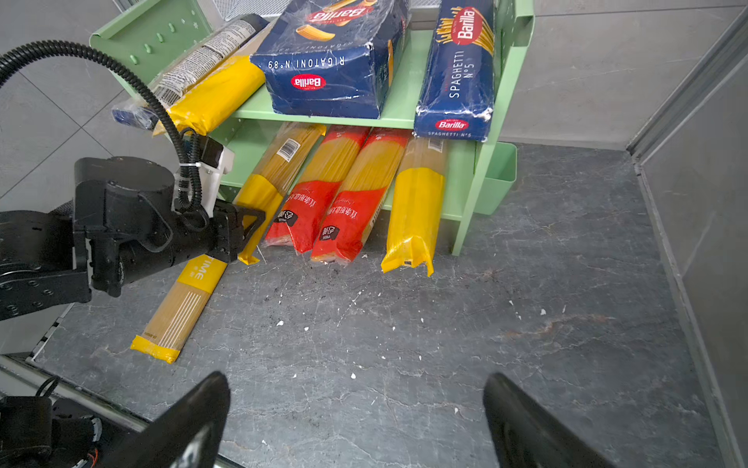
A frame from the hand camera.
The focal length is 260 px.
Which way must you shift to be aligned with the yellow bag at column 419, row 182: left or right? Answer: right
Which side would I find the barcode spaghetti bag at column 354, row 210 on relative to my fingers, left or right? Answer: left
